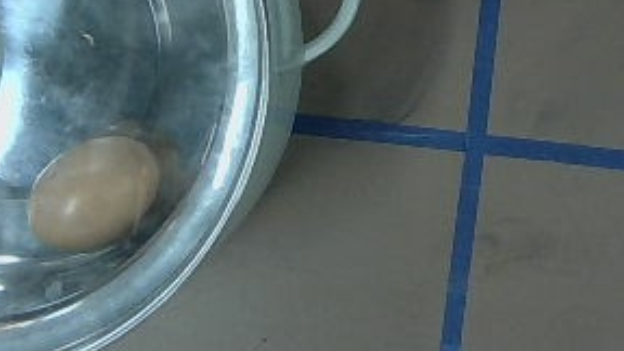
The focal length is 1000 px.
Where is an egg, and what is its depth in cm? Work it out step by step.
Location: (94, 193)
Edges: (30, 226), (158, 162)
Size in pixels = √((158 - 30)² + (226 - 162)²) = 143 px
True size ≈ 5.6 cm
Depth = focal length · true size / size in pixels = 1000 · 5.6 / 143 = 39.2 cm
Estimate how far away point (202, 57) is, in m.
0.400
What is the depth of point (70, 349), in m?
0.361
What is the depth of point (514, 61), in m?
0.495
